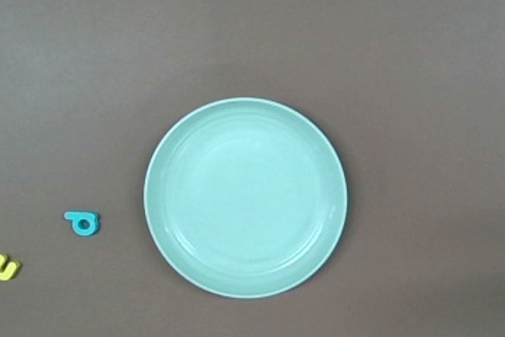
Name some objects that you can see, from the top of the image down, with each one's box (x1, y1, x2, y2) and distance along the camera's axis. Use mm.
light turquoise plate: [144, 97, 347, 298]; 572 mm
blue letter: [64, 211, 100, 237]; 580 mm

